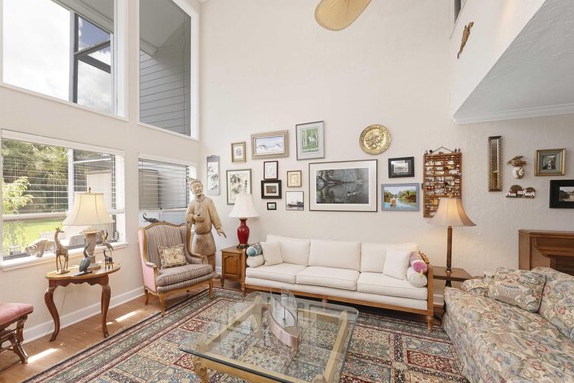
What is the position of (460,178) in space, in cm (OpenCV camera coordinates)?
(223, -16, 330)

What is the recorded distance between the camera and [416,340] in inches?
98.7

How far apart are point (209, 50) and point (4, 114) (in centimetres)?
336

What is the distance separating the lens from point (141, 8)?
3.98 metres

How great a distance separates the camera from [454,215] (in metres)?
2.90

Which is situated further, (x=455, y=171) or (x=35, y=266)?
(x=455, y=171)

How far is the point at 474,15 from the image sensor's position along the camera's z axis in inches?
95.8

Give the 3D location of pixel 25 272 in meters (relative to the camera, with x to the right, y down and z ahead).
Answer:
(-2.64, 0.82, 2.48)

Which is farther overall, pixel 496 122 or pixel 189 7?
pixel 189 7

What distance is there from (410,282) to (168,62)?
5.19 m

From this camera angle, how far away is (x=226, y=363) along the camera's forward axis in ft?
5.41

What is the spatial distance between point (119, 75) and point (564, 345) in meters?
5.32

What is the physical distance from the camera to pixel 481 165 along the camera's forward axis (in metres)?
3.24

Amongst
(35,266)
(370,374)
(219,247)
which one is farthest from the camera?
(219,247)

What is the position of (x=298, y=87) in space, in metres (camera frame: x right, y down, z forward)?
(0.18, -1.69, 4.16)

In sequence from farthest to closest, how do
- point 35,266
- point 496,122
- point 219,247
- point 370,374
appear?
1. point 219,247
2. point 496,122
3. point 35,266
4. point 370,374

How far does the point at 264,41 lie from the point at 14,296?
473 cm

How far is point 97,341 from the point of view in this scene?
8.03ft

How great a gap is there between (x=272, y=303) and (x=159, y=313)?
1.60 meters

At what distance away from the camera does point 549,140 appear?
9.72ft

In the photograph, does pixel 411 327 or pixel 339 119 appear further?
pixel 339 119

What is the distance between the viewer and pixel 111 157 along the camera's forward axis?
11.1ft

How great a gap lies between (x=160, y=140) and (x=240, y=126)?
1.35 m
